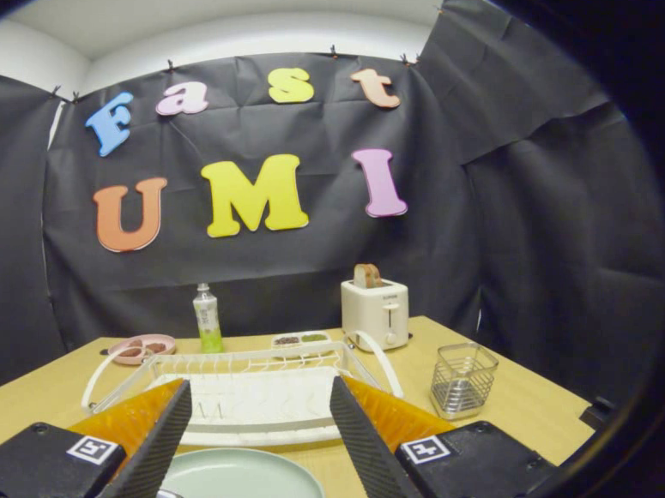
Give me the depth of the spot at (323,281). Report lengths in centimetres. Answer in JSON.
Answer:
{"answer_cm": 92.5}
From this vantage point, how far off is the spot at (478,201)? Report lengths in centimetres. Answer in JSON.
Answer:
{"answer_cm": 102.2}
What is the distance between the camera and the spot at (355,125)? Report lengths in centimetres. Answer in JSON.
Answer:
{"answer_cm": 99.2}
